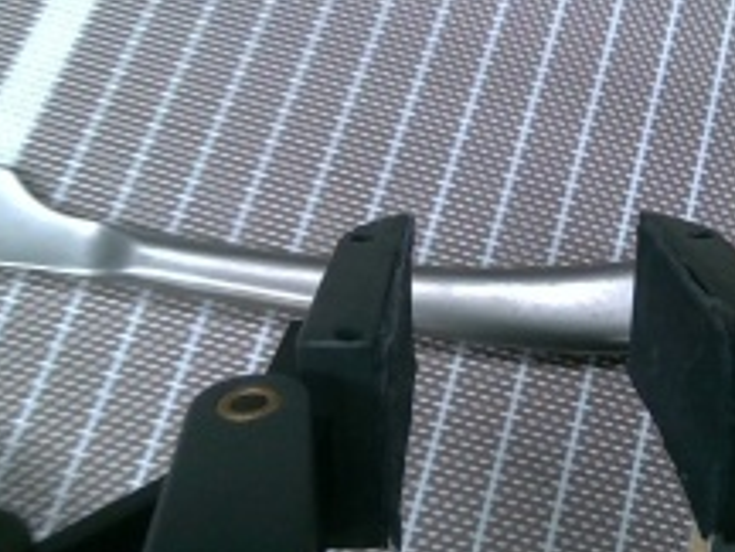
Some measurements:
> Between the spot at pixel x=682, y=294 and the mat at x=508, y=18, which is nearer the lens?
the spot at pixel x=682, y=294
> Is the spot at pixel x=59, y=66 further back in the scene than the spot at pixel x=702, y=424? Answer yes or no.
yes
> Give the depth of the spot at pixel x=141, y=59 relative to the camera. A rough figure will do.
168 mm
